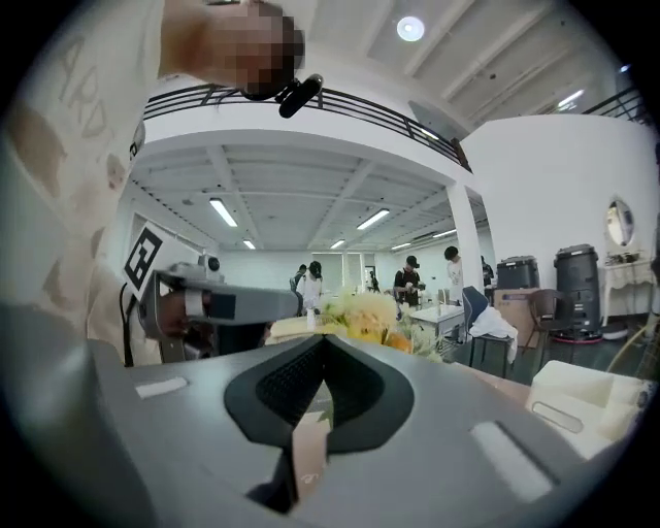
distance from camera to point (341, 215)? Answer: 3.82 metres
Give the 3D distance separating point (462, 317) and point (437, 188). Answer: 2.39 metres
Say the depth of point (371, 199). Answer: 3.11 metres
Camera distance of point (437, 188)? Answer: 2.57 metres
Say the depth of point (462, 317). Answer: 1.61 metres
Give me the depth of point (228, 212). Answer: 2.56 metres
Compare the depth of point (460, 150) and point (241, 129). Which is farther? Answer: point (460, 150)
